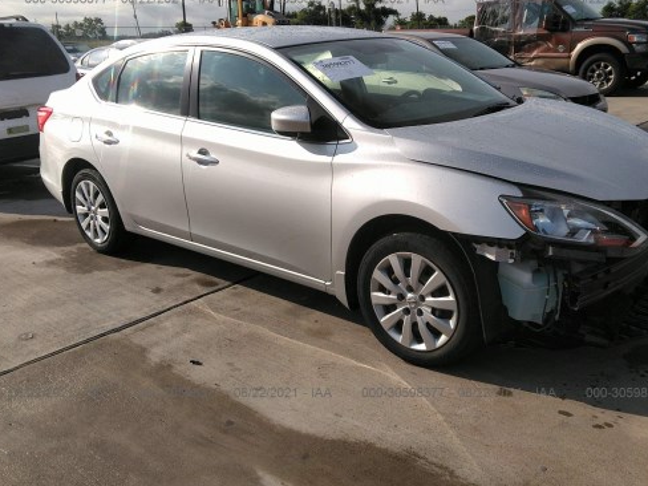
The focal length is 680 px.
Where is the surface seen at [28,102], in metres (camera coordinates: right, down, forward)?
(-3.21, -1.53, 7.48)

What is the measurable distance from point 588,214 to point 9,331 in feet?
11.0

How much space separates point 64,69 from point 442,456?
673cm

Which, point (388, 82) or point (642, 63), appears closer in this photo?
point (388, 82)

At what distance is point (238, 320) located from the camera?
411 centimetres

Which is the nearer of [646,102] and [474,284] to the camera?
[474,284]

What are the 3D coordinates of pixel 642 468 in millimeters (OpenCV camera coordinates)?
(1252, 887, 2626)

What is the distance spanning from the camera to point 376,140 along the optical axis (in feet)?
11.2

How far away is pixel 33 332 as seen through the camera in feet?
13.5

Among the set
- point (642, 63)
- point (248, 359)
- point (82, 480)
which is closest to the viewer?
point (82, 480)

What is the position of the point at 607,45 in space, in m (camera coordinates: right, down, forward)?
(5.43, -3.78, 12.67)

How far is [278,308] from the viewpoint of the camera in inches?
167

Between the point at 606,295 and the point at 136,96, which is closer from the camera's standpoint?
the point at 606,295

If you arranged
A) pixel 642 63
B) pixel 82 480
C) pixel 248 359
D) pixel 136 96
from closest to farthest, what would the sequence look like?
pixel 82 480
pixel 248 359
pixel 136 96
pixel 642 63

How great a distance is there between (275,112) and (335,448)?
1743 mm

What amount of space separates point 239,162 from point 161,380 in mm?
1302

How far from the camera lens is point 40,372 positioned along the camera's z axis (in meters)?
3.65

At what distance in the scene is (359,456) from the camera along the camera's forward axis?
9.27 ft

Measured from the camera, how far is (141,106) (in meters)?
4.67

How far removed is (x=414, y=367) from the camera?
3471mm

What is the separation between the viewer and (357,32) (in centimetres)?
458

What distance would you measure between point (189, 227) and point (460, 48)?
5940mm

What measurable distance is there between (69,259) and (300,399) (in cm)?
291
